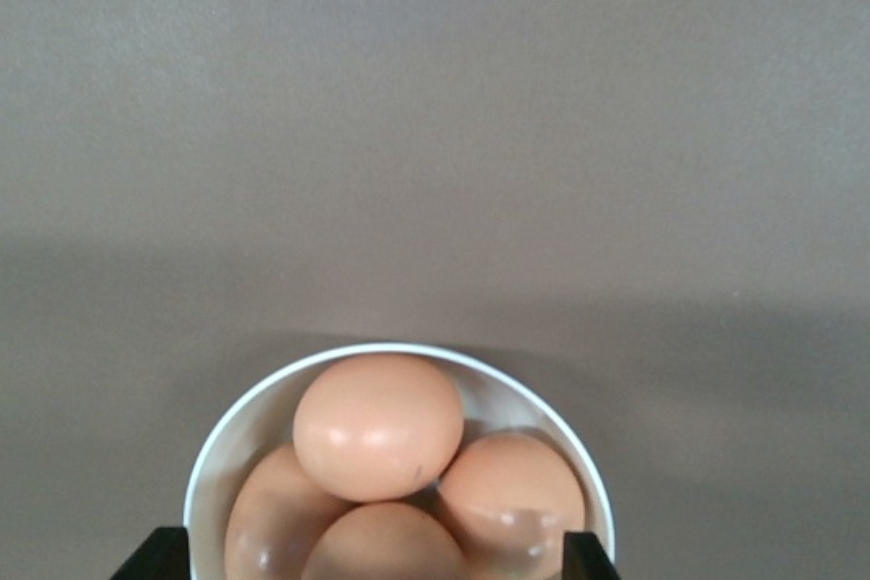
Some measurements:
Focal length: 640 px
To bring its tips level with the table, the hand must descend 5 centimeters.
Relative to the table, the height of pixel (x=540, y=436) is 3 centimeters.
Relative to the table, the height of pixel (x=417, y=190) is 0 centimeters.
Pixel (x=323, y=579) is 7 centimeters above the table.
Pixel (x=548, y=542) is 5 centimeters above the table.
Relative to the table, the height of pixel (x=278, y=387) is 3 centimeters.
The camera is 20 centimeters above the table.
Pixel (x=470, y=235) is 0 centimeters above the table.
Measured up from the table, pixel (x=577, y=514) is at 4 centimeters.
